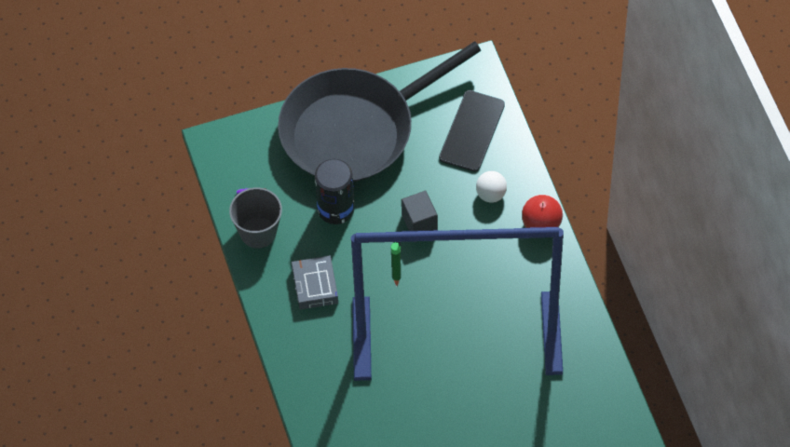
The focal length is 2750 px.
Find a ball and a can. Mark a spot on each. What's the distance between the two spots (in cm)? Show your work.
Ball: pixel (491, 186), depth ≈ 485.8 cm
Can: pixel (334, 191), depth ≈ 478.2 cm
Difference in the image plane ≈ 27.5 cm
Depth difference = 485.8 - 478.2 = 7.6 cm
Total distance = √(difference in the image plane² + depth difference²) = √(27.5² + 7.6²) = 28.5 cm
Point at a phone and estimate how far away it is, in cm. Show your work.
Pixel: (471, 130)
Edges: (453, 123), (491, 138)
Apparent size = √((491 - 453)² + (138 - 123)²) = 41 px
Real size ≈ 7.5 cm
Distance = focal length · real size / apparent size = 2750 · 7.5 / 41 = 503.0 cm
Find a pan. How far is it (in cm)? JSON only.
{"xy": [353, 116], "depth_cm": 499.4}
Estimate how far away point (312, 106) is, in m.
5.01
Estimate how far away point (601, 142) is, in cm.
596.6
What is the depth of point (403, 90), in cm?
497.1
